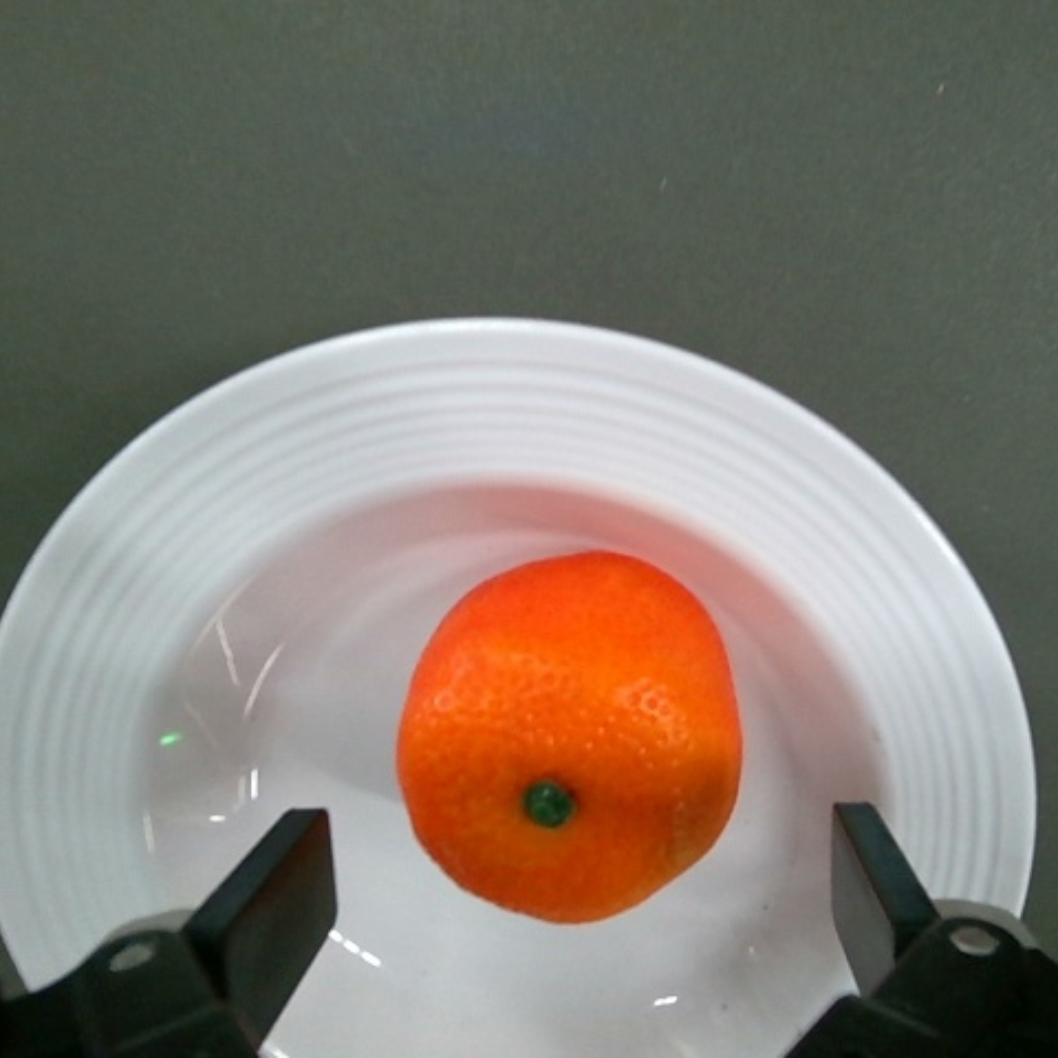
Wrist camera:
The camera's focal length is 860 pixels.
The orange near (571, 721) is roughly 6 cm across.
The 3D distance between the orange near (571, 721) and the plate near (214, 629) comes to 9 cm.
Seen from the camera, the orange near (571, 721) lies at a depth of 14 cm.
